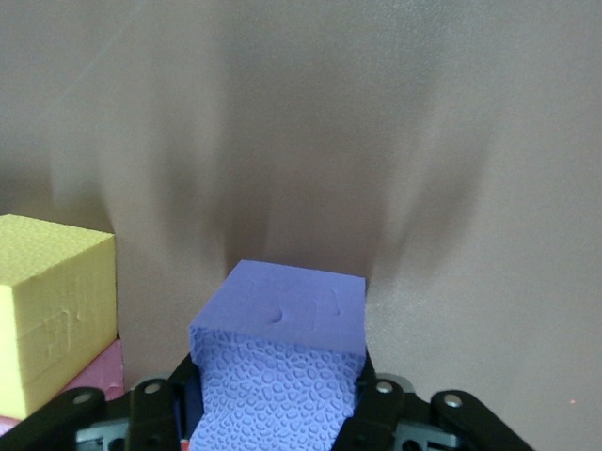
Q1. The surface at (450, 422) or the surface at (130, 112): which one is nearer the camera?
A1. the surface at (450, 422)

Q2. I want the one farther from the camera, the surface at (390, 376) or the surface at (327, 101).
A2. the surface at (390, 376)

Q3. i need the depth for the surface at (259, 251)
Roughly is fine.
A3. about 7 inches

Q4. The surface at (173, 133) is how far from the camera? Roughly is fine.
A4. about 6 inches

Q5. How long would a straight line from the surface at (130, 112) to the surface at (191, 196) be? Roughly is fine.
A5. about 2 inches

